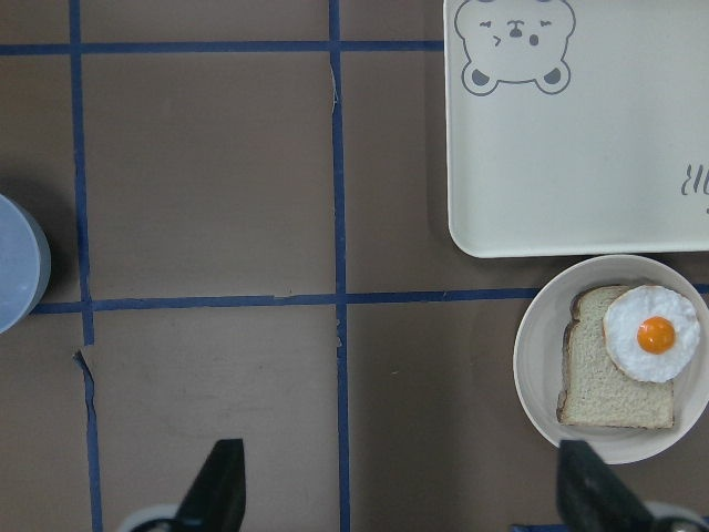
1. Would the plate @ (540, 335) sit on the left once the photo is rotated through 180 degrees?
yes
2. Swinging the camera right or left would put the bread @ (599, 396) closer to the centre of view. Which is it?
right
